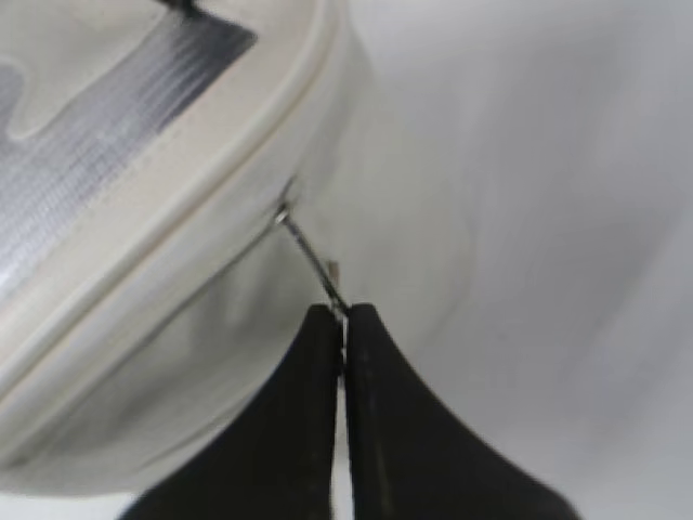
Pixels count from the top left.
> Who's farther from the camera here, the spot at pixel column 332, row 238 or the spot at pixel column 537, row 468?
My answer is the spot at pixel column 332, row 238.
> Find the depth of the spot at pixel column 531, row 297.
Depth: 14.1cm.
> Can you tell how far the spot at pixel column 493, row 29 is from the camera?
Looks like 16.6cm.
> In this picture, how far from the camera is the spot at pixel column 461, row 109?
That's 16.3cm.
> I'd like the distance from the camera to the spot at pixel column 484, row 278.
The depth is 14.7cm.
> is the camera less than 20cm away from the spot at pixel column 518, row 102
Yes.
